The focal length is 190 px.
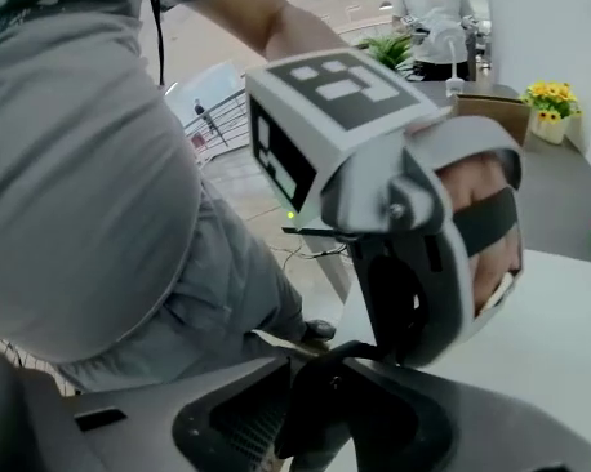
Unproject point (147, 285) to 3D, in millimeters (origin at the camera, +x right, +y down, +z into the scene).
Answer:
(-159, 48, 178)

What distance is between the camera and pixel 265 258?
0.418 meters

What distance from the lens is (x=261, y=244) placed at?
0.430 m

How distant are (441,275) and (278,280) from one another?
0.402m

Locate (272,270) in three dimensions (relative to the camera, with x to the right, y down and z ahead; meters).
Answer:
(-0.052, 0.077, 0.437)

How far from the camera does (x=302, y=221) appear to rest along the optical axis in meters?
0.143

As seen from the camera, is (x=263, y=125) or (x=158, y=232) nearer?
(x=263, y=125)

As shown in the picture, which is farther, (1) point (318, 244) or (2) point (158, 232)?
(1) point (318, 244)

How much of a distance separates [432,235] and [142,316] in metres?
0.271

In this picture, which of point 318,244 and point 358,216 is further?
point 318,244

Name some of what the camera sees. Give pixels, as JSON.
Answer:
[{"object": "case", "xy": [314, 421]}, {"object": "person", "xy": [431, 18]}]

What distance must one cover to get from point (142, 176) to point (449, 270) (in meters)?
0.251

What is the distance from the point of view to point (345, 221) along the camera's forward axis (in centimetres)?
9.4

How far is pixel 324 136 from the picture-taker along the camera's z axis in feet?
0.258

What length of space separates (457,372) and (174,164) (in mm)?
389

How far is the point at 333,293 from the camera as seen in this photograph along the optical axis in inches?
42.18

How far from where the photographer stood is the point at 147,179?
16.8 cm

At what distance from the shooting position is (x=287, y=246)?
1.489 meters
